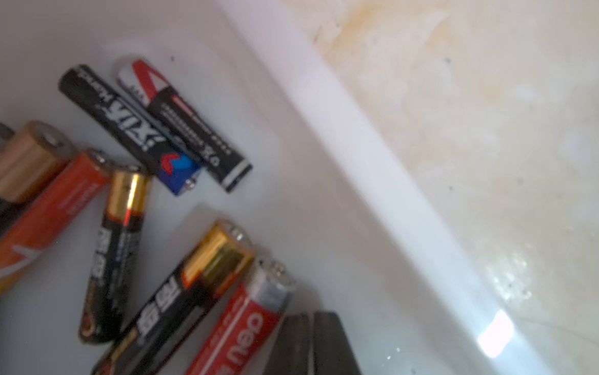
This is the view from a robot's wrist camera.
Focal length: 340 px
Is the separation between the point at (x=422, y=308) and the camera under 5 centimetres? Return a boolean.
false
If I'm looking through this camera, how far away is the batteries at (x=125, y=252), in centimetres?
roughly 9.6 centimetres
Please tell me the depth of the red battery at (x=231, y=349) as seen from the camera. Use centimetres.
roughly 9.3 centimetres
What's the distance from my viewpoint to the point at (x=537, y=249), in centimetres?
roughly 10.2 centimetres
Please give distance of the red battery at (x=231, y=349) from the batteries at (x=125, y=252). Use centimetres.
roughly 3.6 centimetres
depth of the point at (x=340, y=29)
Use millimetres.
roughly 95 millimetres
